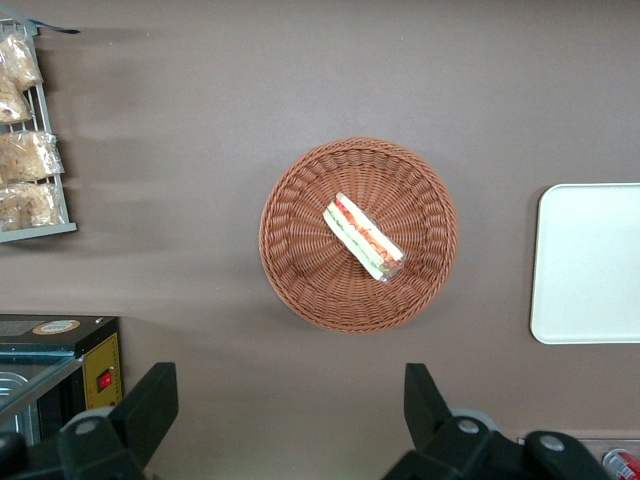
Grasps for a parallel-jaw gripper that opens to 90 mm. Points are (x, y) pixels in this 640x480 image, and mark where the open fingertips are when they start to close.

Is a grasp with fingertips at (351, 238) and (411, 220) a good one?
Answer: No

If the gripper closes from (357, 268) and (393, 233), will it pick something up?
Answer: Yes

